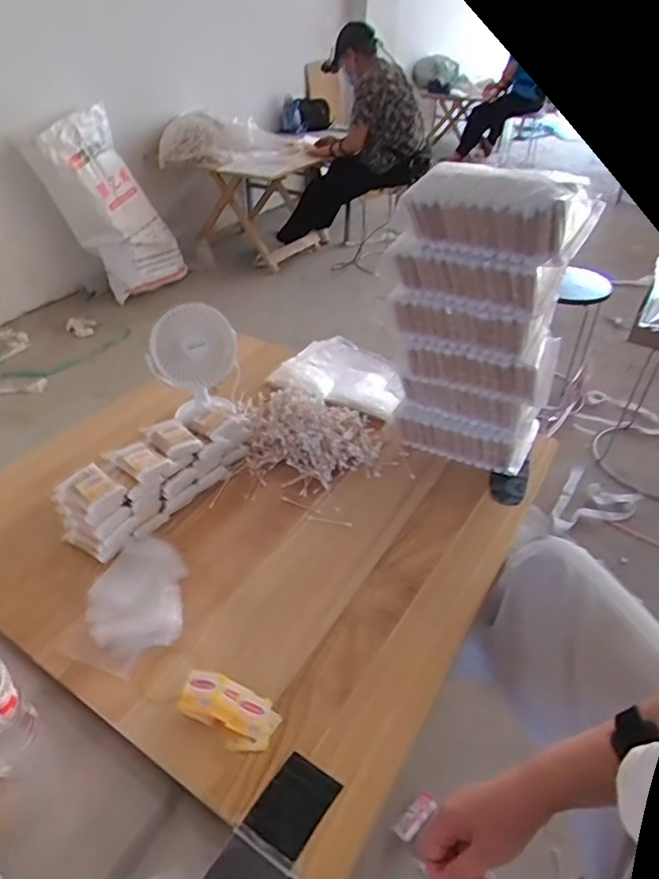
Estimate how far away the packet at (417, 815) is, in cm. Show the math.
Endpoints: (432, 796), (398, 838)
Physical size ≈ 9.4 cm
Size in the image = √((432 − 398)² + (838 − 796)²) = 54 px
Focal length ≈ 550 px
Depth = focal length × physical size / size in the image = 550 × 9.4 / 54 = 95.7 cm
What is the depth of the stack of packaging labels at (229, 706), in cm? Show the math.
Endpoints: (182, 688), (272, 736)
Physical size ≈ 11.4 cm
Size in the image = √((272 − 182)² + (736 − 688)²) = 102 px
Depth = focal length × physical size / size in the image = 550 × 11.4 / 102 = 61.5 cm
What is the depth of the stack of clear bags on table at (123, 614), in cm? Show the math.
Endpoints: (168, 542), (97, 667)
Physical size ≈ 19.2 cm
Size in the image = √((168 − 97)² + (667 − 542)²) = 144 px
Depth = focal length × physical size / size in the image = 550 × 19.2 / 144 = 73.3 cm
